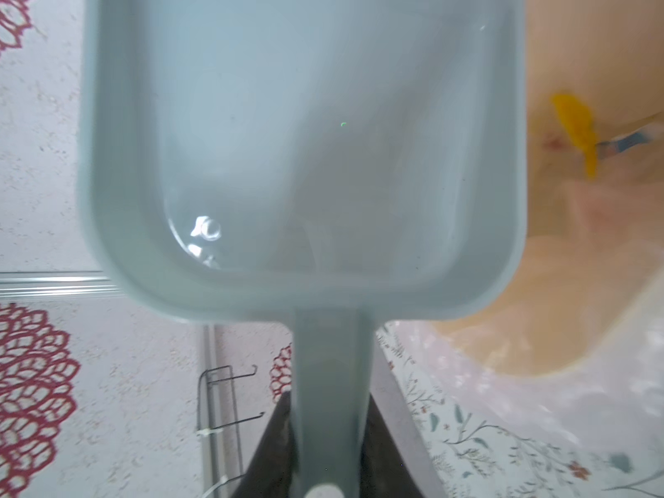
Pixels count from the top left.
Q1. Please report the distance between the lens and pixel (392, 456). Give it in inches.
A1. 2.7 in

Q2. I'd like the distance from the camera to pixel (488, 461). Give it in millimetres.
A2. 429 mm

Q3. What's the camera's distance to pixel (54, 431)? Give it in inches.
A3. 15.3 in

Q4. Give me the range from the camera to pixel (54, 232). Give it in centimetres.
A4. 43.8 cm

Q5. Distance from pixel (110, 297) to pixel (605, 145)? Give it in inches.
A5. 30.2 in

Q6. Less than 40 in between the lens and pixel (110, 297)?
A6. yes

